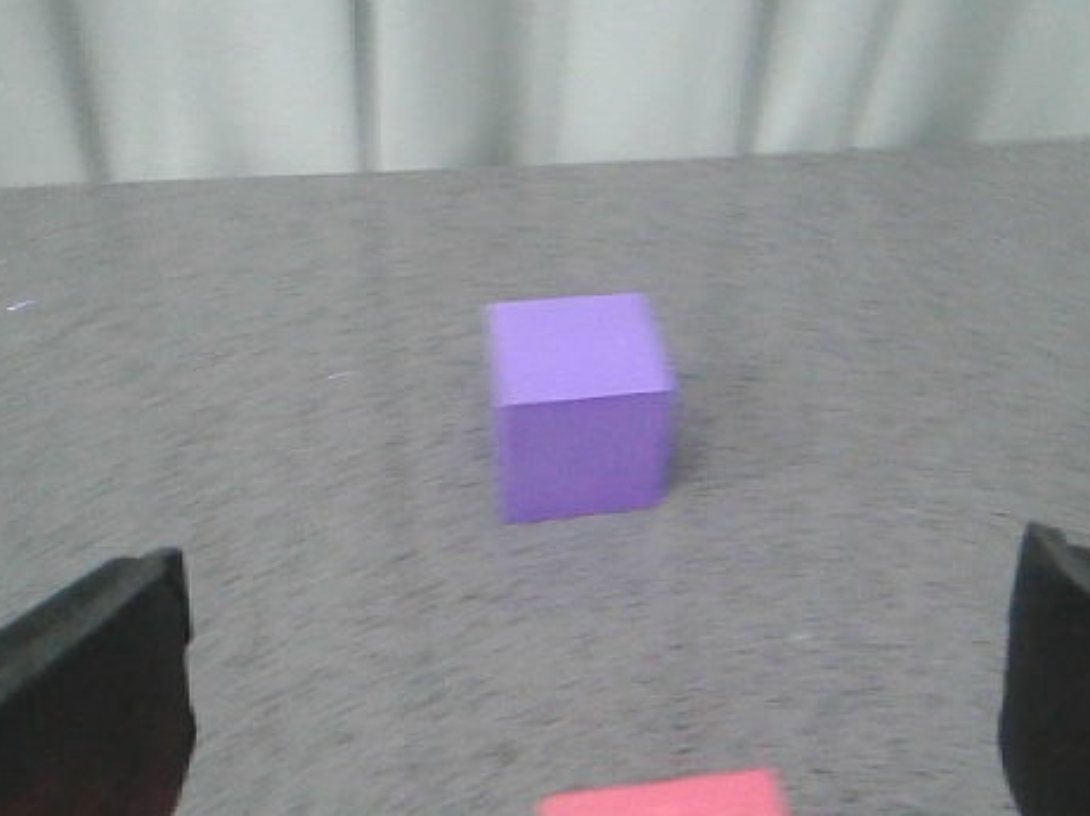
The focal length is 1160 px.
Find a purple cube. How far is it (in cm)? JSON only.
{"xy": [585, 386], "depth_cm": 40.7}
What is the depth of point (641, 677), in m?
0.38
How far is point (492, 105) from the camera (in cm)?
62.7
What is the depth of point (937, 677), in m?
0.39
